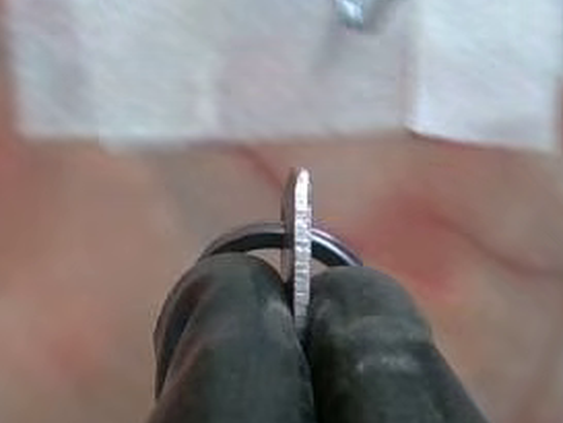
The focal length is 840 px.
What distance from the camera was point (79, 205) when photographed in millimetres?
140

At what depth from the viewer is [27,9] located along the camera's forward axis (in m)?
0.127

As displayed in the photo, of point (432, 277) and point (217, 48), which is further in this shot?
point (432, 277)

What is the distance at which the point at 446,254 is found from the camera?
17.0cm

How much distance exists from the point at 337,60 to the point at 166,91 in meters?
0.031

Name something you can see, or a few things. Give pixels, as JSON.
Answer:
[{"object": "key ring", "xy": [297, 242]}]

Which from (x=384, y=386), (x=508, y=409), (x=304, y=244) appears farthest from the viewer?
(x=508, y=409)

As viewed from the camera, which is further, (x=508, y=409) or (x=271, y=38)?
(x=508, y=409)

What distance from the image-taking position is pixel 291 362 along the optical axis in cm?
6.9

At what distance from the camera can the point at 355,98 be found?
0.151 meters

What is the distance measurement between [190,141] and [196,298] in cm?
6.5

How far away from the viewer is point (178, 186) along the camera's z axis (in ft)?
0.475

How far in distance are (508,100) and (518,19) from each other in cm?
1.5

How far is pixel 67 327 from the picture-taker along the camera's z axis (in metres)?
0.145

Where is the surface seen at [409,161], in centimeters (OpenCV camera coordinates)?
(2.4, -0.9, 16.0)

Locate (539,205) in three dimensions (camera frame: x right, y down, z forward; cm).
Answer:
(5.3, -0.1, 17.4)

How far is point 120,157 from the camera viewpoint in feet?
0.458

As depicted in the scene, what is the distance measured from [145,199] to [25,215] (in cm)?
2.0
